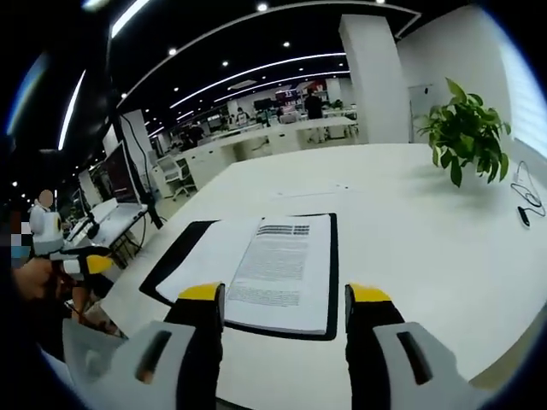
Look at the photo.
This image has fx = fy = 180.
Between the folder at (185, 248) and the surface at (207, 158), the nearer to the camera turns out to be the folder at (185, 248).
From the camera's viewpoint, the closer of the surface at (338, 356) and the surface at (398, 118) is the surface at (338, 356).
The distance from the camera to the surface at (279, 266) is 0.336m.
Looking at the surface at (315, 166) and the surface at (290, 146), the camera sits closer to the surface at (315, 166).
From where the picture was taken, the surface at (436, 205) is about 0.371m away.
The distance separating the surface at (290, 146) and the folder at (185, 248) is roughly 2.144m.
